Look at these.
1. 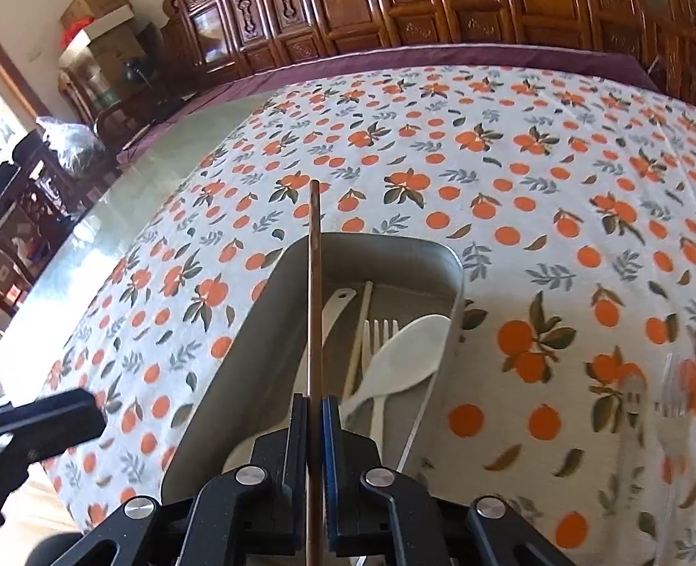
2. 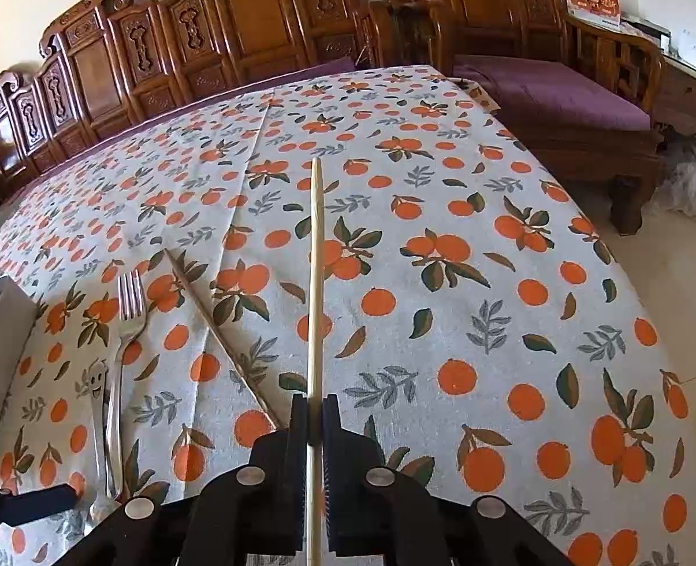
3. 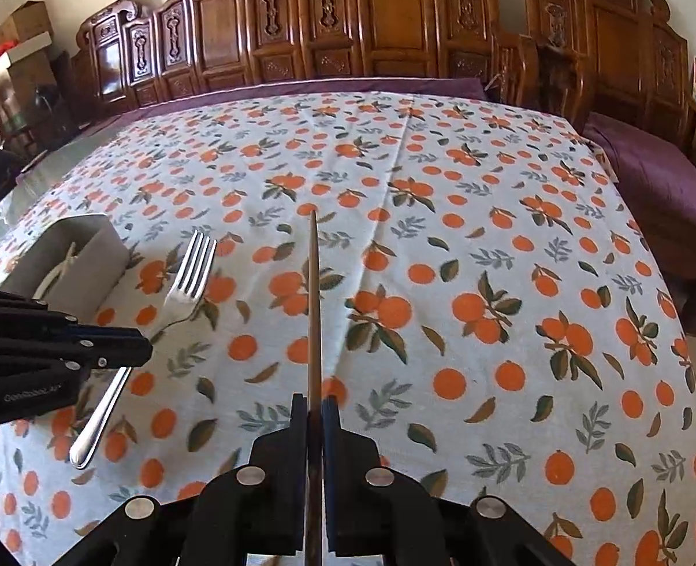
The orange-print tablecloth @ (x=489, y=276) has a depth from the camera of 26.2 centimetres.
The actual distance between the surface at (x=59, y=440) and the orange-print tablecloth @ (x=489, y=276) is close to 35.4 centimetres.
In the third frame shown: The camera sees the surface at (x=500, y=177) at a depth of 36.7 centimetres.
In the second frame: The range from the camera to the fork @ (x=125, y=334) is 22.8 centimetres.
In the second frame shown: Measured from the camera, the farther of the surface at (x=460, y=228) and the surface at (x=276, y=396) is the surface at (x=460, y=228).
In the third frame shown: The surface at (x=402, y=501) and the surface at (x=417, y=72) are 129.9 centimetres apart.
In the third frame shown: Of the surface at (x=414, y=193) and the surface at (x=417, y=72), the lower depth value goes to the surface at (x=414, y=193).
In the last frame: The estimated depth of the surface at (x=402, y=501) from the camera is 6.6 centimetres.
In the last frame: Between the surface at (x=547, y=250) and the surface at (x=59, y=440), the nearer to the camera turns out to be the surface at (x=59, y=440).
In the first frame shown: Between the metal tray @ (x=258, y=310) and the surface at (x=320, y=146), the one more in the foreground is the metal tray @ (x=258, y=310).
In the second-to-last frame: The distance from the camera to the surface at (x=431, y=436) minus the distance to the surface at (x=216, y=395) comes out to -3.0 centimetres.
